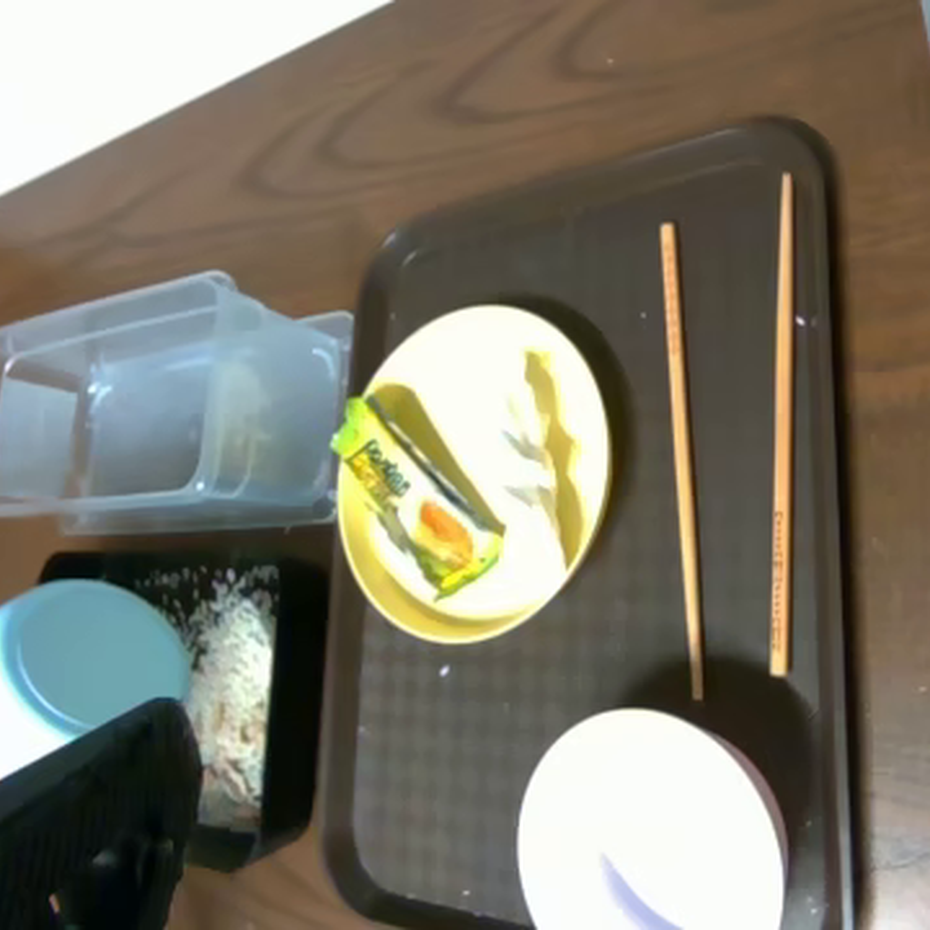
> Is the chopstick near (667, 228) located at the right of the gripper, in this picture?
yes
> How far does the TCP still need to travel forward to reach the level of the chopstick near (667, 228) (cm)? Number only.
38
